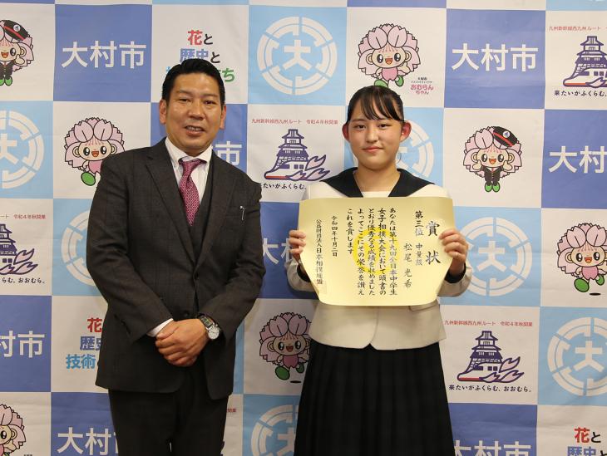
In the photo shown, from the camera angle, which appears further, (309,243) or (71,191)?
(71,191)

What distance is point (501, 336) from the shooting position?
2.15 meters

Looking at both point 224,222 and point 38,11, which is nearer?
point 224,222

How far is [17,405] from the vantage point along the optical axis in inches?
85.2

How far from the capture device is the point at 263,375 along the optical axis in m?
2.17

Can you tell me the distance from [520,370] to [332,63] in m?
1.51

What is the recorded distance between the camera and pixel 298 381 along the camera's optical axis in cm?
217

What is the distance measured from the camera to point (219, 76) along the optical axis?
1775 millimetres

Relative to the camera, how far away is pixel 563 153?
2.14m

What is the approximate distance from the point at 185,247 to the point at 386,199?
656mm

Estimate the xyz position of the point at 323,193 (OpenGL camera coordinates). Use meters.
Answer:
(0.07, 0.12, -1.82)

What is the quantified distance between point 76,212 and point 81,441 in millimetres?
970

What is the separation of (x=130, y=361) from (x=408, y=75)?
154 cm

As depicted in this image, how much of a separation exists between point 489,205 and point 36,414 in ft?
6.90

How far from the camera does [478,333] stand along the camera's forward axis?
215 centimetres

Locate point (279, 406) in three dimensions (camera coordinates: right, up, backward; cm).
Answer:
(-10, -76, -218)

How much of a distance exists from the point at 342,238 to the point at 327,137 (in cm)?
63

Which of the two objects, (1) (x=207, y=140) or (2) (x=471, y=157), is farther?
(2) (x=471, y=157)

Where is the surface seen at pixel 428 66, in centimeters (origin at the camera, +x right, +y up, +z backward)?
(52, 67, -214)

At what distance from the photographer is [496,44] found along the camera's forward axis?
2.13m

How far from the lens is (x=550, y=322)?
2145 mm
